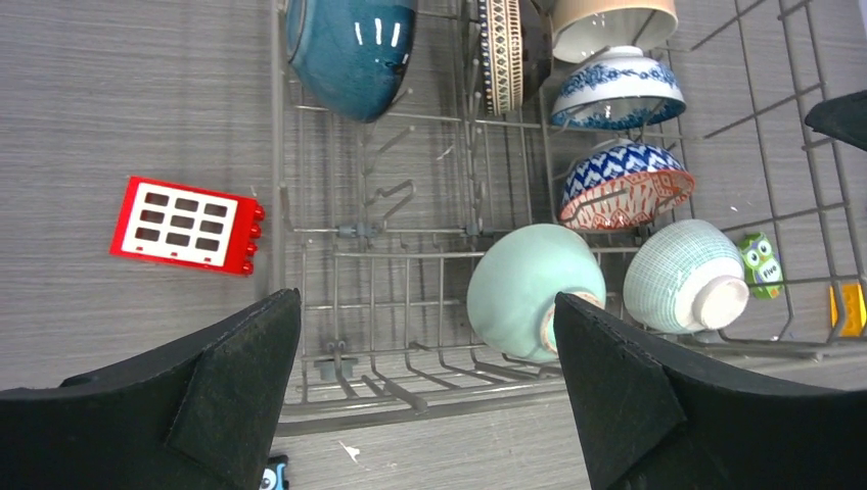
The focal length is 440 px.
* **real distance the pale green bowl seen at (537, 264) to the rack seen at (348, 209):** 18.4cm
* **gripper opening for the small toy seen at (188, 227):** 6.3cm
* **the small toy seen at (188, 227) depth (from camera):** 34.6cm
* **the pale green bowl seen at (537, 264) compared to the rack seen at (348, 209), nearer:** The pale green bowl
